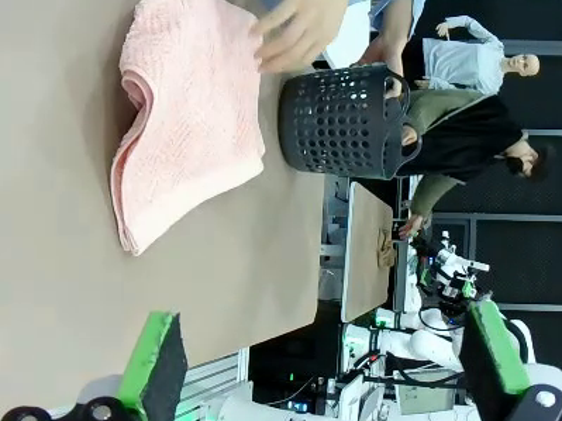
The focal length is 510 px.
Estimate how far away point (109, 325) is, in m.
0.485
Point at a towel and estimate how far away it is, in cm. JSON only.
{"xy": [193, 144], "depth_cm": 58.0}
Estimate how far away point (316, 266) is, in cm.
119.2
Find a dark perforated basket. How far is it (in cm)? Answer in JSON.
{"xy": [341, 126], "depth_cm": 89.6}
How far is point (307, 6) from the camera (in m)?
0.586
